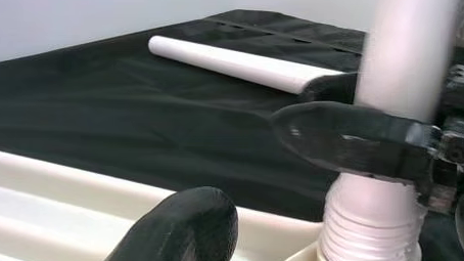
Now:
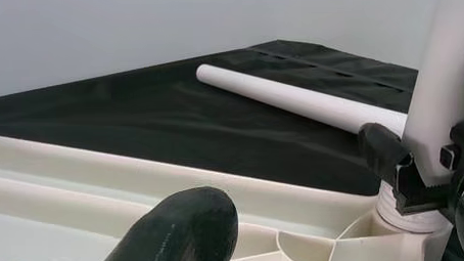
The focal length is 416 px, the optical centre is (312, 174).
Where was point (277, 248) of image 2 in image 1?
hidden
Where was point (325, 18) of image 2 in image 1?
out of view
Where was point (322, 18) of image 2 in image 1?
out of view
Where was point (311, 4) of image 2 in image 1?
out of view
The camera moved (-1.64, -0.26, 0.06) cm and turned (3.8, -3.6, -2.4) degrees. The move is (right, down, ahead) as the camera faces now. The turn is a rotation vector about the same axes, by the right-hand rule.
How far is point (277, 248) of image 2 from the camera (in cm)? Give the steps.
Match in image 1: hidden, so can't triangulate
Depth ≈ 25.1 cm
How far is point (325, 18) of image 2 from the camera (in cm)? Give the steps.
Match in image 1: out of view, so can't triangulate
Depth ≈ 87.0 cm
